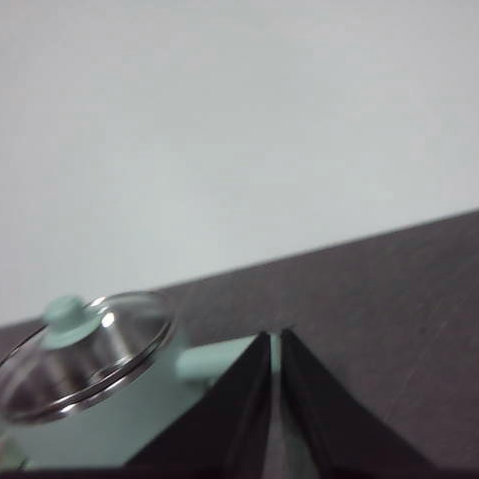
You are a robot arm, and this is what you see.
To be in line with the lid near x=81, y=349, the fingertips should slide 14.6 centimetres to the left.
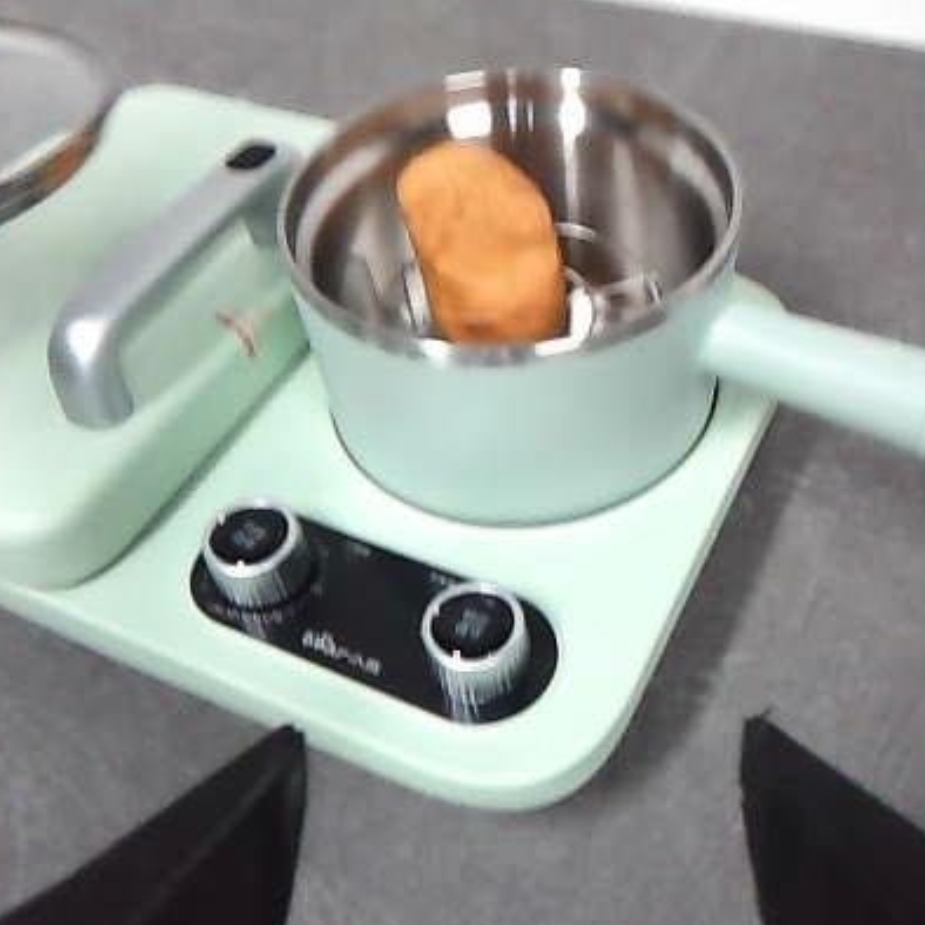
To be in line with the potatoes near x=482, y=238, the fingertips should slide 1.2 centimetres to the left.
